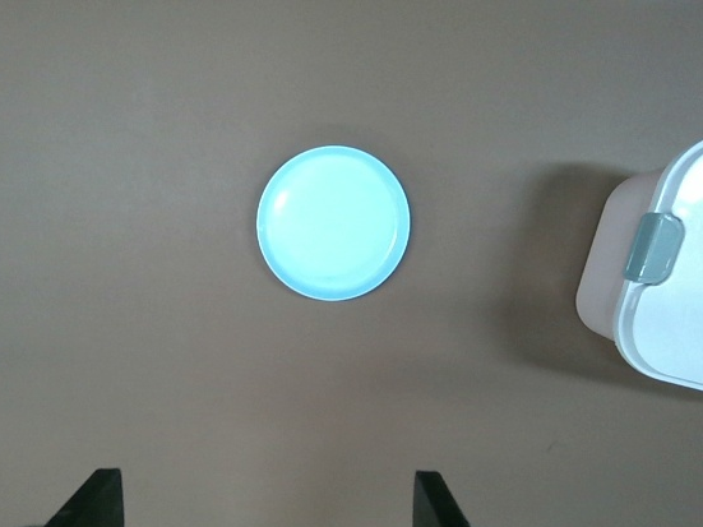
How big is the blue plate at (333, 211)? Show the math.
Physical size ≈ 18.7 cm
Opposite edges: (333, 146), (333, 300)
Apparent size = 300 − 146 = 154 px
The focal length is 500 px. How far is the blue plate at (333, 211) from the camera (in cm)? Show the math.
Distance = focal length × physical size ÷ apparent size = 500 × 18.7 ÷ 154 = 60.7 cm
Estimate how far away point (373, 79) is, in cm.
59.0
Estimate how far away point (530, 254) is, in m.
0.615
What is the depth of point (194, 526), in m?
0.698
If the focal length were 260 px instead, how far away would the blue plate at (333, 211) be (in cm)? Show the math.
Distance = focal length × physical size ÷ apparent size = 260 × 18.7 ÷ 154 = 31.6 cm
